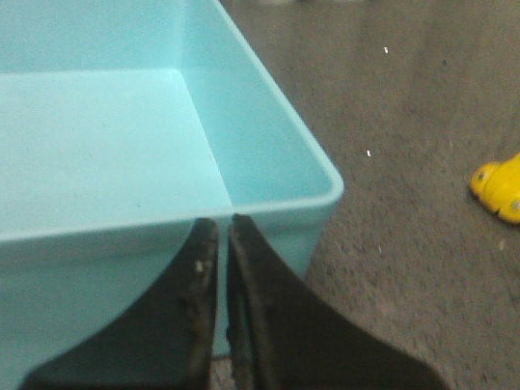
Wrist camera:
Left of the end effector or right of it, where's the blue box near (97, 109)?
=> left
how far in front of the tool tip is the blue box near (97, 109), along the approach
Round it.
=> approx. 28 cm
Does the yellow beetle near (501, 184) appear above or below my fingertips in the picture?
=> above
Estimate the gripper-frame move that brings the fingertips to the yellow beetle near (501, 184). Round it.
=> 20 cm right, 8 cm down, 20 cm forward
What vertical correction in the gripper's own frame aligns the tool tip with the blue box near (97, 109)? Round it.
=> 4 cm down
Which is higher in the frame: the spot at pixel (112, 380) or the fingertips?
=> the fingertips
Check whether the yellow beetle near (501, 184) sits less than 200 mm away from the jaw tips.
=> no
